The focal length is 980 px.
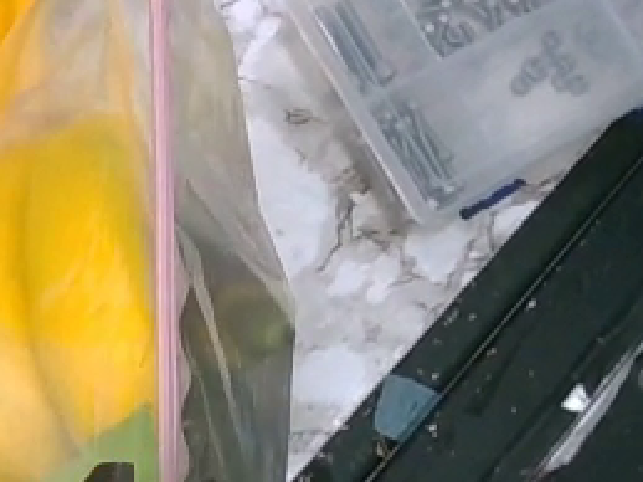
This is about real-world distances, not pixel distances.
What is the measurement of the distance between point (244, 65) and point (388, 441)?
20.5 centimetres

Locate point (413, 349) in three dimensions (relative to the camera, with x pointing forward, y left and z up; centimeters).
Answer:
(50.2, -4.6, -5.6)

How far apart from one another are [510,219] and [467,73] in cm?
7.9

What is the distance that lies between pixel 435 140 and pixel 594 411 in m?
0.163

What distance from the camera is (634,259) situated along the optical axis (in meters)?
0.554

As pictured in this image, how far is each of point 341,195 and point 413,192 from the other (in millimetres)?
40

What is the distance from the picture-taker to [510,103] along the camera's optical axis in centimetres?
53.8

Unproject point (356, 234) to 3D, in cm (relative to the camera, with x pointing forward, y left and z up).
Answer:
(50.7, -1.7, 0.2)

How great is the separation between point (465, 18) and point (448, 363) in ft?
0.612

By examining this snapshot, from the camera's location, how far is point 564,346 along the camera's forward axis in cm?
52.8

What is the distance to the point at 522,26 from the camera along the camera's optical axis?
56.4 centimetres

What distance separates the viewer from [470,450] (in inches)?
19.51

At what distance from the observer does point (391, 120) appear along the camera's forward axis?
1.673 feet

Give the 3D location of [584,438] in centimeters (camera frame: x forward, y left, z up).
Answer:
(51.3, -13.5, -10.3)

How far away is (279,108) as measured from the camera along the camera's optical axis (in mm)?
513

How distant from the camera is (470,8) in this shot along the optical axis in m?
0.556

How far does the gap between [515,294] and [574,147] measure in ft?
0.298

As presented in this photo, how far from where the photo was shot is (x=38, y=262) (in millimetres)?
206
